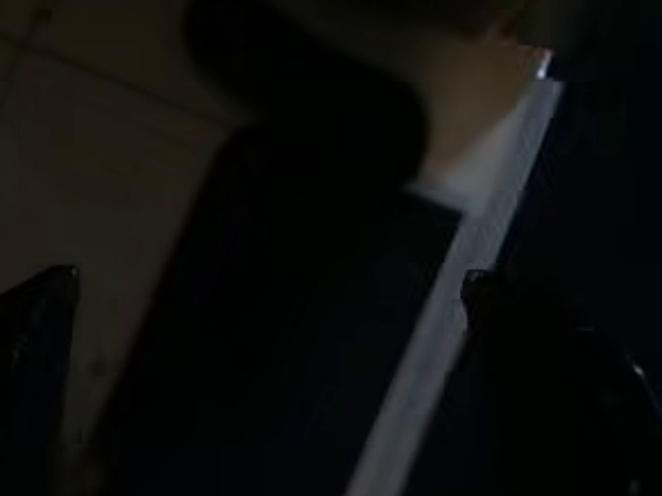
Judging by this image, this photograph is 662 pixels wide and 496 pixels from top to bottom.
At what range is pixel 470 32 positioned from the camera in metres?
0.70

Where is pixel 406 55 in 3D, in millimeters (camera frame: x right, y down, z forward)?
(57, -148, 715)

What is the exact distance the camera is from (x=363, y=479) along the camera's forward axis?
0.66 m

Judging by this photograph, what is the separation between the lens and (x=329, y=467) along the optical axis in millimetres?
654

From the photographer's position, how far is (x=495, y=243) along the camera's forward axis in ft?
2.27

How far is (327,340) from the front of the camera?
670 millimetres

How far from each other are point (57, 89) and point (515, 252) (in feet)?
1.20

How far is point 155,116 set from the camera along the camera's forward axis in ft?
2.28

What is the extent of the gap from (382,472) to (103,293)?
0.766 ft

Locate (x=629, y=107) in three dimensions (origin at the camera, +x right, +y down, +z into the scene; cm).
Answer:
(22.1, -10.6, 72.4)

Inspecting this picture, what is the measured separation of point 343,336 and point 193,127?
0.19 m

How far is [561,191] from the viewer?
0.70 m

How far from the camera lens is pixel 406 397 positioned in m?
0.67

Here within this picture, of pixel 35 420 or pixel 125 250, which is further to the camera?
pixel 125 250

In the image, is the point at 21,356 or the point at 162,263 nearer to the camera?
the point at 21,356

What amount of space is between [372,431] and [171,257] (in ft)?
0.62

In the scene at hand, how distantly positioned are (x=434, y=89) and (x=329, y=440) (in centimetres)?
27.1

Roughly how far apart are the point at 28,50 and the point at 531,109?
15.39 inches

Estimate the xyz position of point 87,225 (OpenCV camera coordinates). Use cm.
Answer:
(-18.1, -1.6, 67.5)

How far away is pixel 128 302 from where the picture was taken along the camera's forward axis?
665 millimetres
